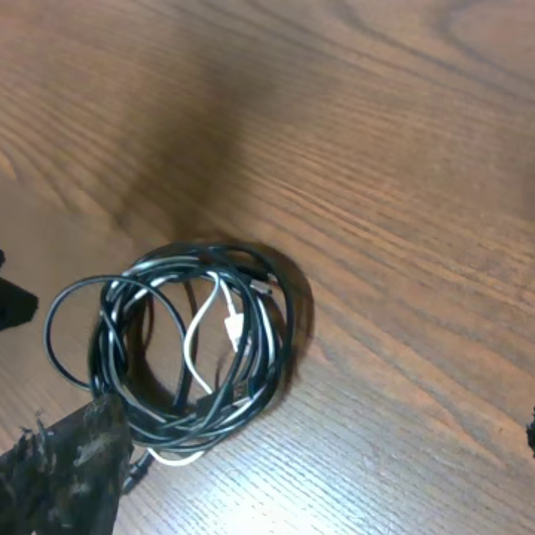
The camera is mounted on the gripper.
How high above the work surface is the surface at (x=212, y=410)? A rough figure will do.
around 3 centimetres
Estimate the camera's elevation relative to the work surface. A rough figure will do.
around 28 centimetres
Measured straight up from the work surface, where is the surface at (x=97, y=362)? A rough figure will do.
around 2 centimetres
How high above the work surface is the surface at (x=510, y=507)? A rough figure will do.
around 0 centimetres
